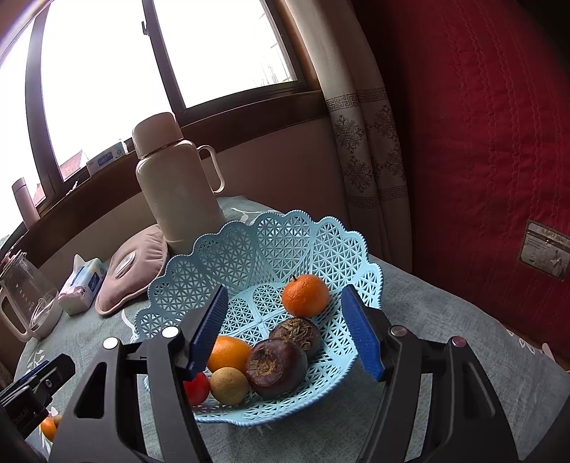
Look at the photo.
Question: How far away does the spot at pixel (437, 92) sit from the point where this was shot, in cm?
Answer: 51.2 cm

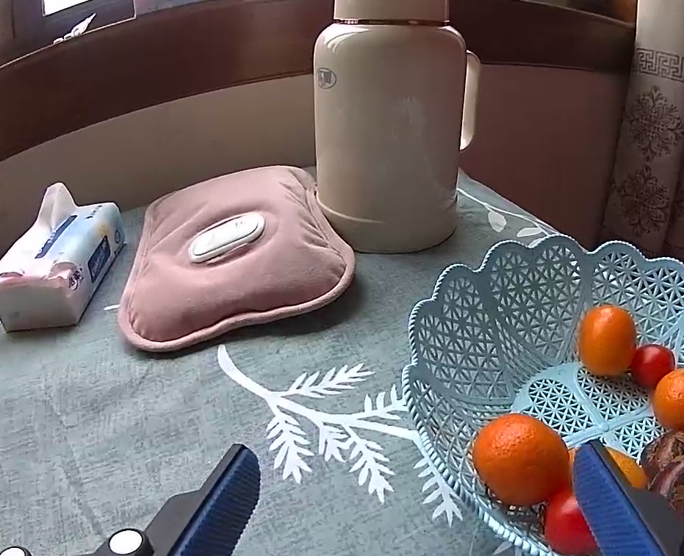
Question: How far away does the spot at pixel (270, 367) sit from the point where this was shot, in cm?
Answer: 25.4 cm

